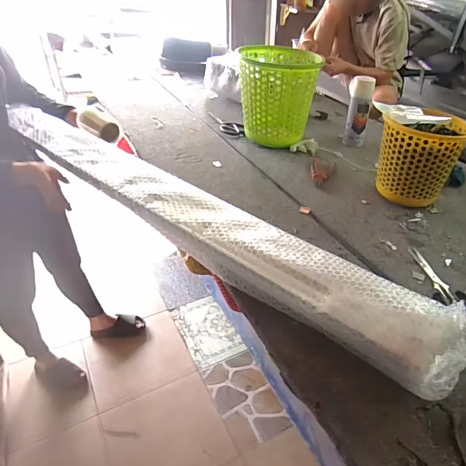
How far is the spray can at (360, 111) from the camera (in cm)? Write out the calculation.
Edge pixels: (364, 75), (350, 146)
Real span across the view ≈ 21.7 cm
Span in the image = √((364 - 350)² + (146 - 75)²) = 72 px
Focal length ≈ 370 px
Depth = focal length · real span / span in the image = 370 · 21.7 / 72 = 111.5 cm
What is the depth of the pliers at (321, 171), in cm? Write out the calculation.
Edge pixels: (318, 158), (318, 187)
Real span across the view ≈ 8.1 cm
Span in the image = 187 - 158 = 29 px
Depth = focal length · real span / span in the image = 370 · 8.1 / 29 = 103.3 cm
